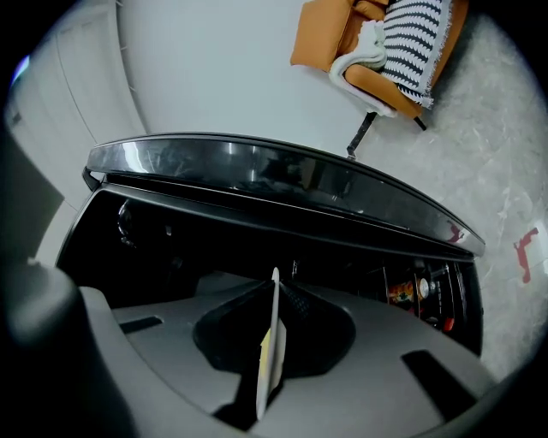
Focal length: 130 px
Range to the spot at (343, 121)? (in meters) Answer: The range from the camera to the spot at (343, 121) is 0.936 meters.
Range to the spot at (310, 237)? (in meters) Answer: The range from the camera to the spot at (310, 237) is 0.113 meters.
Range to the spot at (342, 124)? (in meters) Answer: The range from the camera to the spot at (342, 124) is 0.958 meters.
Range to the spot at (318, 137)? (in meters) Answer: The range from the camera to the spot at (318, 137) is 1.122 meters.
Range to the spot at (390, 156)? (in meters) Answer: The range from the camera to the spot at (390, 156) is 0.656 meters.
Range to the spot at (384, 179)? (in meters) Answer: The range from the camera to the spot at (384, 179) is 0.093 meters.
